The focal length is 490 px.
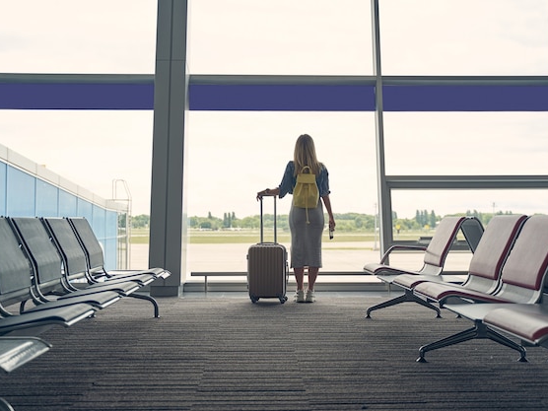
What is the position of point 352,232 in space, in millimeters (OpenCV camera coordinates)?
(822, 279, 5079)

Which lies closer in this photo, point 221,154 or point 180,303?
point 180,303

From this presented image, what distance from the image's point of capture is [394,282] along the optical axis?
3201 mm

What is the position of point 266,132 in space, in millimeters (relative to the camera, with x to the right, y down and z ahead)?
(-79, -789, 5260)

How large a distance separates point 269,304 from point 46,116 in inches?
123

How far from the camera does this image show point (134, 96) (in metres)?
5.07

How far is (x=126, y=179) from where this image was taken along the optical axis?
5.18m

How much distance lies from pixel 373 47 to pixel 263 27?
4.01 feet

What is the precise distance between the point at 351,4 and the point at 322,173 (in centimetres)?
223

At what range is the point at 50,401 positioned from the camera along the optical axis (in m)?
1.77

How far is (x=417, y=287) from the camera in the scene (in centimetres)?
264

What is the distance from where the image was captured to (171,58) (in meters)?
4.89

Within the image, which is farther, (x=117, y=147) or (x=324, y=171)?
(x=117, y=147)

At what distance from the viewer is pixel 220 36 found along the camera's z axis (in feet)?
17.4

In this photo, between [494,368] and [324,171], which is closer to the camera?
[494,368]

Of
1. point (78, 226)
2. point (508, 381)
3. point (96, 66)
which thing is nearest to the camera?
point (508, 381)

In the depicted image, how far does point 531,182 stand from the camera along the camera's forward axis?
492 centimetres

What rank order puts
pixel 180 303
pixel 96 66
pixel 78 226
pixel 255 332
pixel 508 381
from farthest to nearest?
1. pixel 96 66
2. pixel 180 303
3. pixel 78 226
4. pixel 255 332
5. pixel 508 381

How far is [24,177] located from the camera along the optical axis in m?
5.37

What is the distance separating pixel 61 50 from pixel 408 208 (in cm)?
399

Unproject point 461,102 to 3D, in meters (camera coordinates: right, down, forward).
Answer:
(2.00, -1.10, 5.14)

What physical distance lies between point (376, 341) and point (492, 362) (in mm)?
625

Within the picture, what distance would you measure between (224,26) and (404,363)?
4284mm
